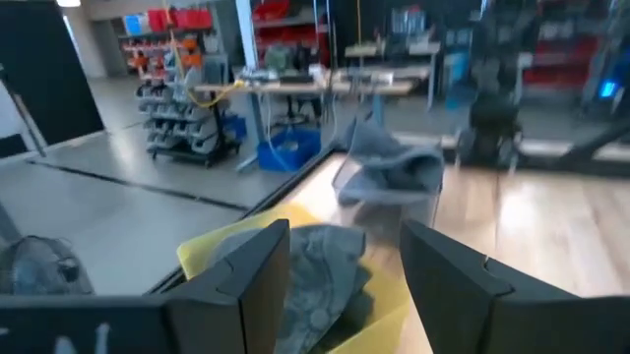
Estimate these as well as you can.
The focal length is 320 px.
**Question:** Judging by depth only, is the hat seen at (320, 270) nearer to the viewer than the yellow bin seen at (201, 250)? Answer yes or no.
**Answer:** yes

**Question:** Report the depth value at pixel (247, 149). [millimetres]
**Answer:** roughly 3589 mm

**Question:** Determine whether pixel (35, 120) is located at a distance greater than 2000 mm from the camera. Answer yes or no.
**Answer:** yes

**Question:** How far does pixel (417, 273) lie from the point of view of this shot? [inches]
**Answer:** roughly 3.5 in

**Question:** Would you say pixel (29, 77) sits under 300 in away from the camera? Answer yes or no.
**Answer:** yes

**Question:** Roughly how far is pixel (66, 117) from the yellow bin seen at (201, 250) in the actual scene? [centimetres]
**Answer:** roughly 495.3 cm

